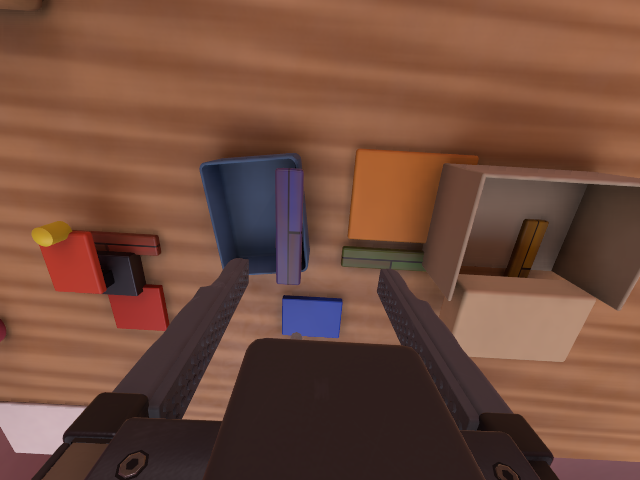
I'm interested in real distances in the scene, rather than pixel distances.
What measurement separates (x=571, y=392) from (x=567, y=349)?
231 millimetres

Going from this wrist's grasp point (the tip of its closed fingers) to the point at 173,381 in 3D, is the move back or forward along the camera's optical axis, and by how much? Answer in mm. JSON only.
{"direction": "back", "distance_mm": 92}

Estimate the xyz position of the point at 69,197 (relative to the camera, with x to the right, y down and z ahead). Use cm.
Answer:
(-31.3, -5.3, 33.3)

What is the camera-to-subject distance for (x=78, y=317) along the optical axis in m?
0.40

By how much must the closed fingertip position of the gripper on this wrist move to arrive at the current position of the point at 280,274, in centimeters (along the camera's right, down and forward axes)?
(-4.1, 1.6, 13.3)

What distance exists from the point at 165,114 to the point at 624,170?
0.53 m

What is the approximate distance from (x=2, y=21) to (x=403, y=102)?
1.361ft

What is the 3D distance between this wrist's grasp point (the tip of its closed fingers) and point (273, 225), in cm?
18.5

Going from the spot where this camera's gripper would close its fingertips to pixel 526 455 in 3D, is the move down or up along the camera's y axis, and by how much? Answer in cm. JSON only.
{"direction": "down", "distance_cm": 2.8}

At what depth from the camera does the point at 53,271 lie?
0.30 metres

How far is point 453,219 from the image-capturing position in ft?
0.90

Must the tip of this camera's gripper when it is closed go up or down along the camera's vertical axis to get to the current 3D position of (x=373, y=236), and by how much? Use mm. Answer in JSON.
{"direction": "up", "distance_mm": 27}

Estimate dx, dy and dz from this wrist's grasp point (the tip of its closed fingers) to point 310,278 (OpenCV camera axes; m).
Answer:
(-0.010, 0.031, 0.203)

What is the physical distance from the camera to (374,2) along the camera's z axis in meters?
0.26

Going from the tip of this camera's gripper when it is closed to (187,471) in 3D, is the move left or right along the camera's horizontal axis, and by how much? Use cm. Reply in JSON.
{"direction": "left", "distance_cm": 1.9}

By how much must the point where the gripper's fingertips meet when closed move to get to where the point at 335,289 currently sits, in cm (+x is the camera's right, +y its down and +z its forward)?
(2.5, 4.7, 20.8)

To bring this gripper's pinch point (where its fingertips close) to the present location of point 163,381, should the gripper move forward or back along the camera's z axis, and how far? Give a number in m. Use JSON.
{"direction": "back", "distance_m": 0.092}

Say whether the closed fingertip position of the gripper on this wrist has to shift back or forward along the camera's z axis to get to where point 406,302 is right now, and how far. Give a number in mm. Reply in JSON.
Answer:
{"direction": "back", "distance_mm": 39}

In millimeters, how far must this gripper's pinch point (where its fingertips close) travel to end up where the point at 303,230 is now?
129

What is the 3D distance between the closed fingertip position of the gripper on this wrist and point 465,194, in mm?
178
